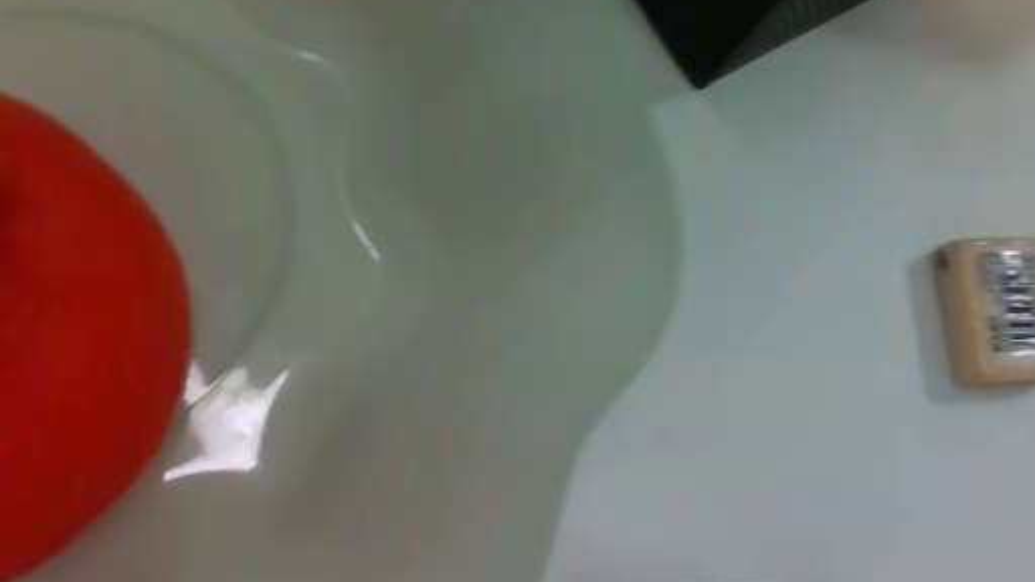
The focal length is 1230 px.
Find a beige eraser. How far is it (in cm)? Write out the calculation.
Position in the image: (995, 287)
Edges: (989, 238), (1010, 384)
Apparent size = √((1010 − 989)² + (384 − 238)²) = 148 px
Physical size ≈ 3.2 cm
Distance from the camera = focal length × physical size / apparent size = 1230 × 3.2 / 148 = 26.6 cm
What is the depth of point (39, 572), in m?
0.218
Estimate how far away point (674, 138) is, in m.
0.279
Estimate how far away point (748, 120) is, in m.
0.286
